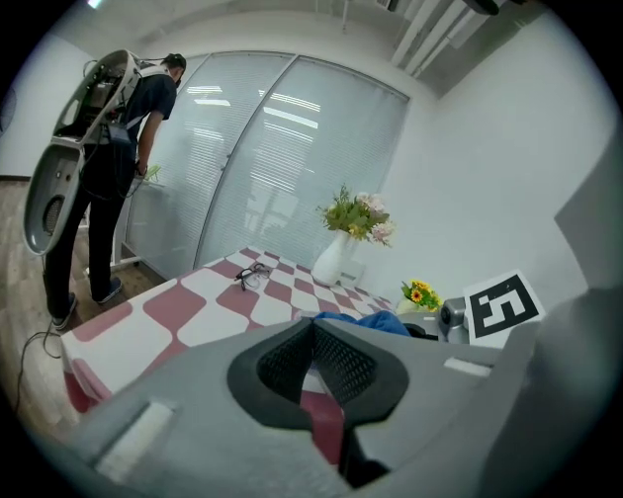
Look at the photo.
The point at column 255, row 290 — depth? About 300 millimeters.
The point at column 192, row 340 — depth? About 127 millimeters.
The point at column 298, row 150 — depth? About 909 millimeters.
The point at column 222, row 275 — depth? About 288 millimeters.
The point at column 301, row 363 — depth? About 86 millimeters.
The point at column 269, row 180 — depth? About 936 millimeters.
